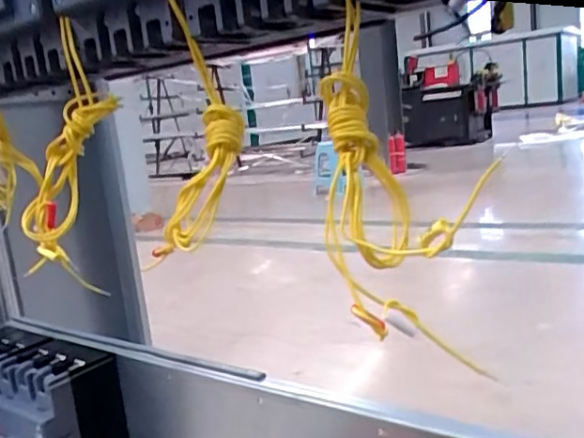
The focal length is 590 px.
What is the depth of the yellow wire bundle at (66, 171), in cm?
31.2
